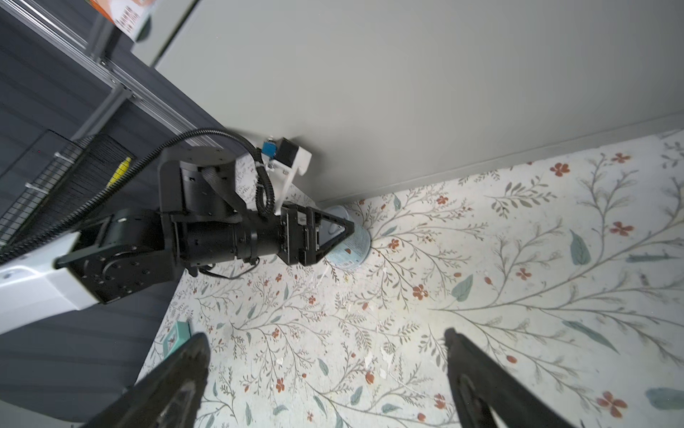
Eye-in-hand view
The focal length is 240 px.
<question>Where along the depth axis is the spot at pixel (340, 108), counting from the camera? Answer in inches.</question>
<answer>11.2 inches</answer>
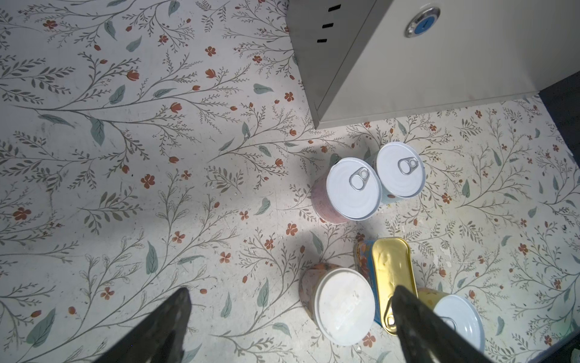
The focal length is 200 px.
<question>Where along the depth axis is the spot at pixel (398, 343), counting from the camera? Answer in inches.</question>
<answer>10.9 inches</answer>
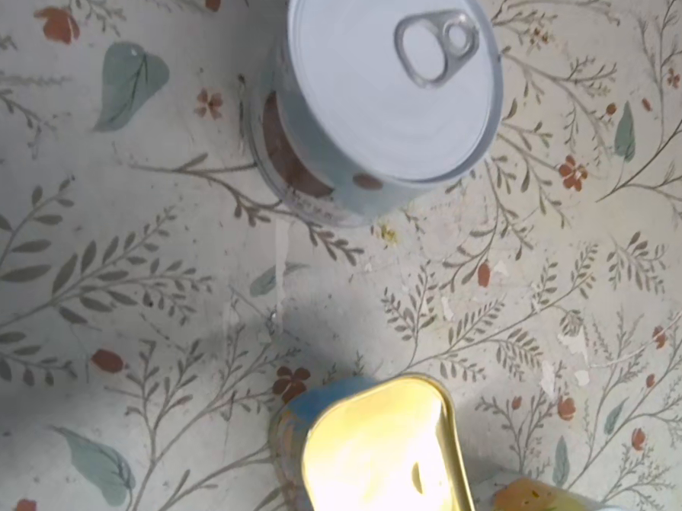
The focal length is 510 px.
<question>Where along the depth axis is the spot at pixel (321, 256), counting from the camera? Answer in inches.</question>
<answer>8.3 inches</answer>
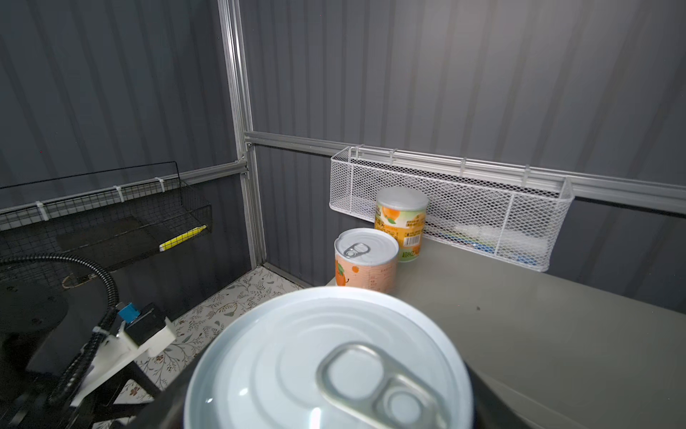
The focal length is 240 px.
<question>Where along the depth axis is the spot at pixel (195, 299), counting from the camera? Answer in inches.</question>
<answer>32.1 inches</answer>
